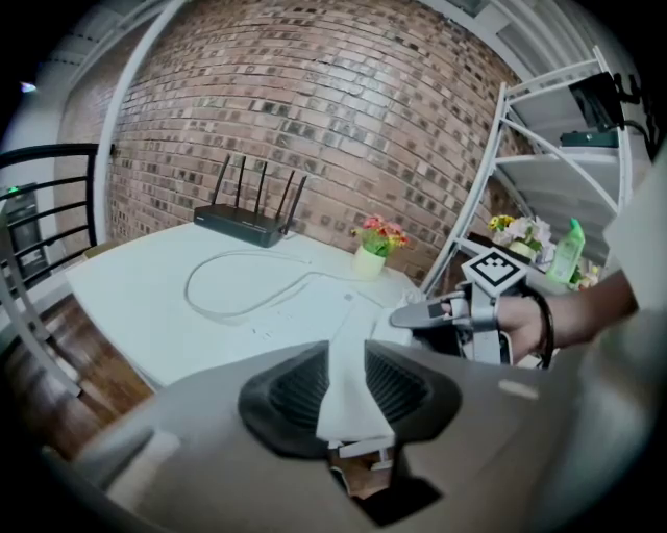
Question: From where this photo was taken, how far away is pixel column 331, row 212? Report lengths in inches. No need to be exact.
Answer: 24 inches

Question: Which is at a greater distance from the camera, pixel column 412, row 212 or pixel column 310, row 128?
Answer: pixel column 412, row 212

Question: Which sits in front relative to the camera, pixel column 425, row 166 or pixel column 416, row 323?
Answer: pixel column 416, row 323

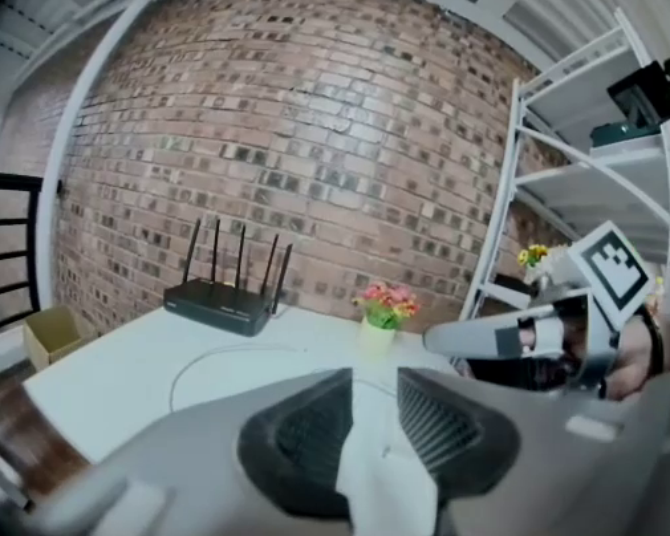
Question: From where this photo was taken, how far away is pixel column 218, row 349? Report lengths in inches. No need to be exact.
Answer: 14 inches

